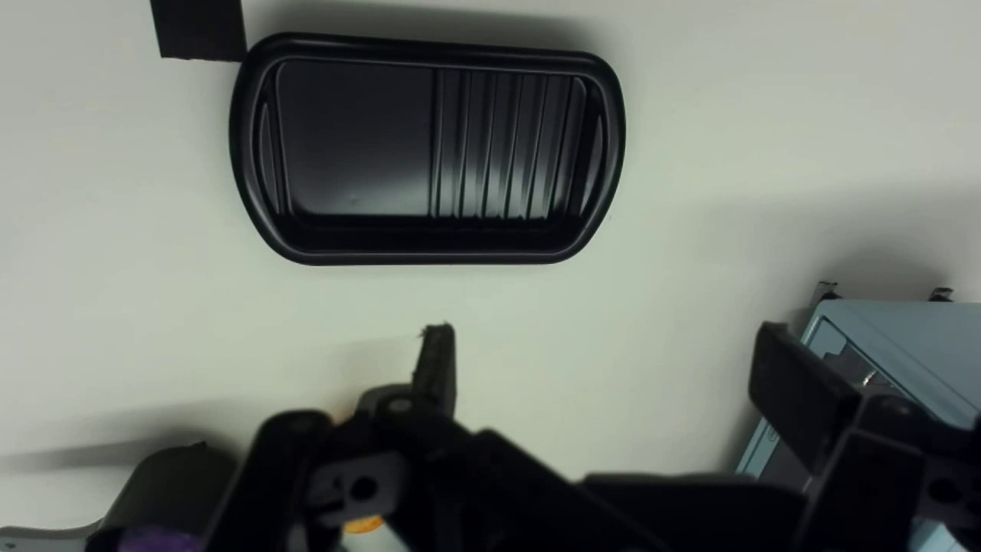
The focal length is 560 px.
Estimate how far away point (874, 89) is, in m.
0.427
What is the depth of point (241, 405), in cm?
48.6
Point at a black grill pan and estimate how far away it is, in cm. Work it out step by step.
Position in the image: (428, 257)
Edge pixels: (229, 143), (620, 170)
Apparent size = √((620 - 229)² + (170 - 143)²) = 392 px
Actual size ≈ 26.2 cm
Distance from the camera = focal length · actual size / apparent size = 560 · 26.2 / 392 = 37.4 cm
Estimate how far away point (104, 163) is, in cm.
36.5
